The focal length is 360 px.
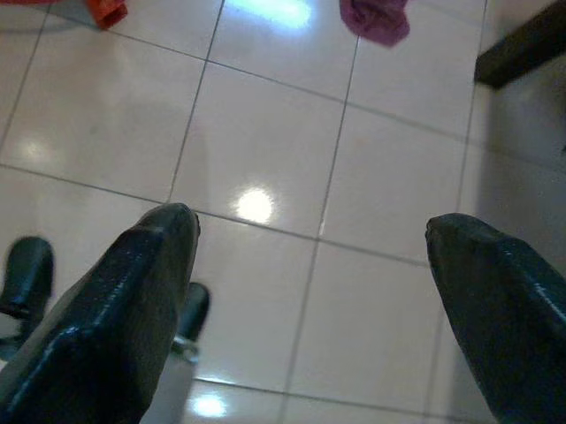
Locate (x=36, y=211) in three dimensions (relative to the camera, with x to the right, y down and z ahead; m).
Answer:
(-0.436, 0.007, 0.635)

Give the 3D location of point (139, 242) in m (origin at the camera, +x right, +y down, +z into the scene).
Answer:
(-0.028, 0.007, 0.070)

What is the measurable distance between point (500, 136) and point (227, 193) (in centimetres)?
65.2

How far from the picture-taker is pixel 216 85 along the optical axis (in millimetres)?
683

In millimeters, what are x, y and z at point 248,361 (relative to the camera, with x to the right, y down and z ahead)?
(-61, 278, 647)

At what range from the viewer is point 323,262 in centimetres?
71.0

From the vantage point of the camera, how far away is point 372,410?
689mm

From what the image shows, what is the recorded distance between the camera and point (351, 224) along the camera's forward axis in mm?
707

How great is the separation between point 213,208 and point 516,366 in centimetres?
61.1

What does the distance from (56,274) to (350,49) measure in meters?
0.715

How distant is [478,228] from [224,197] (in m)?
0.599

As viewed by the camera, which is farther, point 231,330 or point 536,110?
point 536,110

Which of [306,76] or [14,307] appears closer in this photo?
[14,307]

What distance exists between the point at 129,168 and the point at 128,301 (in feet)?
2.140

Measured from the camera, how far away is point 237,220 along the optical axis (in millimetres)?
667

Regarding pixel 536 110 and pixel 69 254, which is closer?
pixel 69 254

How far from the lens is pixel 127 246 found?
0.069 m

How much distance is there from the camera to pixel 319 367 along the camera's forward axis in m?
0.676

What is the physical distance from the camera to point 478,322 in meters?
0.077

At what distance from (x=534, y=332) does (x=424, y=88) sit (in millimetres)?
835

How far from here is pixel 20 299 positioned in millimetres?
579
